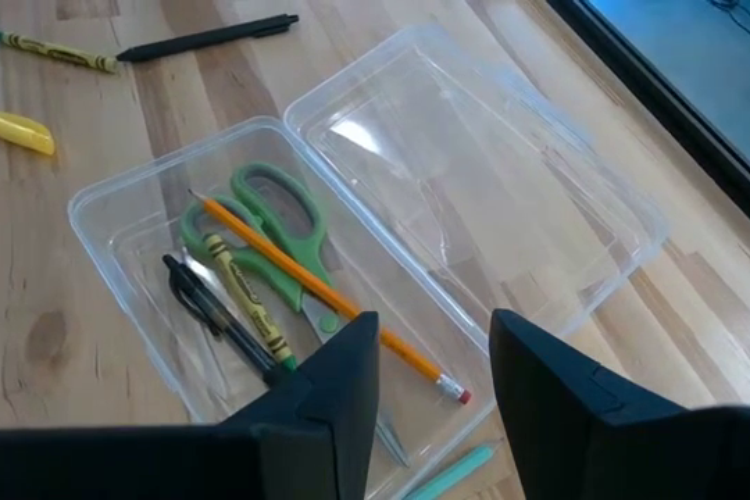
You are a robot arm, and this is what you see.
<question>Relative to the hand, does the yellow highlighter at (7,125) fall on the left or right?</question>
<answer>left</answer>
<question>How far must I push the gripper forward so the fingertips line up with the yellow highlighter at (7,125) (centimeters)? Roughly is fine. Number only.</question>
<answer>19</answer>
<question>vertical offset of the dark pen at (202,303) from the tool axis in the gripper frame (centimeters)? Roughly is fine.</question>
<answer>down by 5</answer>
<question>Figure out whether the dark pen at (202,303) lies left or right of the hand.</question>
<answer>left</answer>
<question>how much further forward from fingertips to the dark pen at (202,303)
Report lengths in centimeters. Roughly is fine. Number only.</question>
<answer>12</answer>
